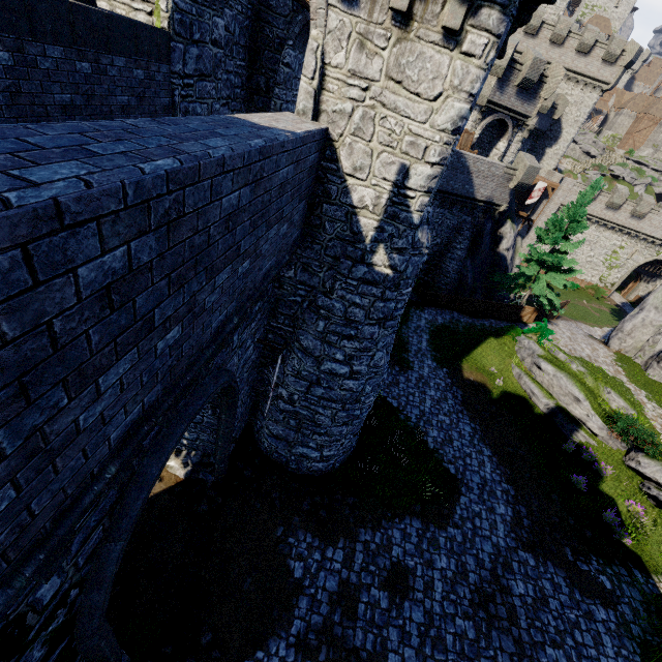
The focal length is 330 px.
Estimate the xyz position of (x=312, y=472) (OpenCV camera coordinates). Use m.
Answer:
(-0.69, 5.40, 12.66)

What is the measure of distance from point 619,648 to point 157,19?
830 inches

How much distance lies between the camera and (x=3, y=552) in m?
2.20

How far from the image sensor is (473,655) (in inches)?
380

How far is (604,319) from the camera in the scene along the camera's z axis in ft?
122

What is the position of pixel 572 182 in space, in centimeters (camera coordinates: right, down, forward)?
(2736, -1682, 3750)

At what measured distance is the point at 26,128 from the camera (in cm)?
224

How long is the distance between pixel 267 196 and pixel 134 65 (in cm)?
434

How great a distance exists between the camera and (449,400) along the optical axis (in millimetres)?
18094

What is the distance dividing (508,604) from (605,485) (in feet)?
29.1

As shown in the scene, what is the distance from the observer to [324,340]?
32.9ft

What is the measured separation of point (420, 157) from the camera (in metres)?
7.28

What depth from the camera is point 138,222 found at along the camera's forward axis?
2357 millimetres

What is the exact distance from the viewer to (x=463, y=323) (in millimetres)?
24984

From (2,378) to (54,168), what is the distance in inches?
47.2

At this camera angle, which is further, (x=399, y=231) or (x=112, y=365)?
(x=399, y=231)

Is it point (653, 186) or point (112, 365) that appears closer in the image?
point (112, 365)

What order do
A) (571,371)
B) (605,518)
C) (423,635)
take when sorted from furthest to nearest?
1. (571,371)
2. (605,518)
3. (423,635)

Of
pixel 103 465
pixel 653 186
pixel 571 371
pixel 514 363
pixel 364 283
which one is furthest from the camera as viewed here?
pixel 653 186

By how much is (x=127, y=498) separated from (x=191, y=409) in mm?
1569

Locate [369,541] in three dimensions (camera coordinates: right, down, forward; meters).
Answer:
(1.33, 7.23, 11.37)

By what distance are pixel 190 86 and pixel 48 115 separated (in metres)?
3.98

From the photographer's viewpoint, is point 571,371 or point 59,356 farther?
point 571,371
